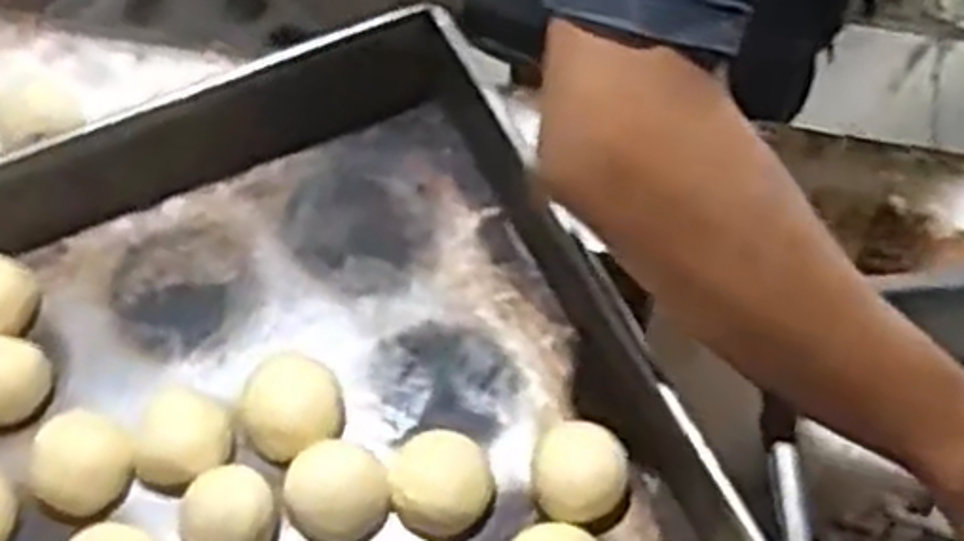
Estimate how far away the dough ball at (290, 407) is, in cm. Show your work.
Opposite edges: (286, 351), (286, 464)
True size ~ 6.2 cm
Size in the image = 464 - 351 = 113 px
Focal length ~ 1240 px
Depth = focal length * true size / size in the image = 1240 * 6.2 / 113 = 68.0 cm
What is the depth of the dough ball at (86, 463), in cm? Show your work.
Opposite edges: (80, 409), (80, 519)
True size ~ 5.9 cm
Size in the image = 519 - 409 = 110 px
Depth = focal length * true size / size in the image = 1240 * 5.9 / 110 = 66.5 cm
